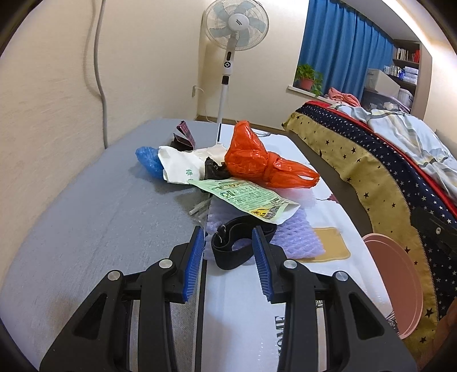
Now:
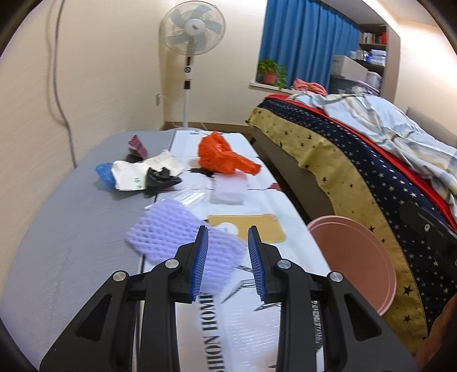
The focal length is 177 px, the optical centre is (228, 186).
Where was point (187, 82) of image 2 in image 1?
[225, 77]
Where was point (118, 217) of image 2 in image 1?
[164, 216]
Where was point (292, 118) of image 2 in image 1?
[335, 128]
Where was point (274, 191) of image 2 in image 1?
[333, 203]
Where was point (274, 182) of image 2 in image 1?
[331, 194]
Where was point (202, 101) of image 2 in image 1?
[238, 98]
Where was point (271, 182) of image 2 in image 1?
[330, 193]
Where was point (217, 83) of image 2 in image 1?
[255, 82]
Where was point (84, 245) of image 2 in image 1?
[117, 248]
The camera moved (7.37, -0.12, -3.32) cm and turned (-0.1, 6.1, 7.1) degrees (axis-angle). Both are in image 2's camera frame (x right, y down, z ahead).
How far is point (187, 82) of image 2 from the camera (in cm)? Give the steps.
In image 1: (225, 77)
Lens distortion: too large to triangulate
Depth by eye: about 110.5 cm
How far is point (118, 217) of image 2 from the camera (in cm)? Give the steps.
In image 1: (164, 216)
Lens distortion: too large to triangulate
Depth by eye: about 22.9 cm
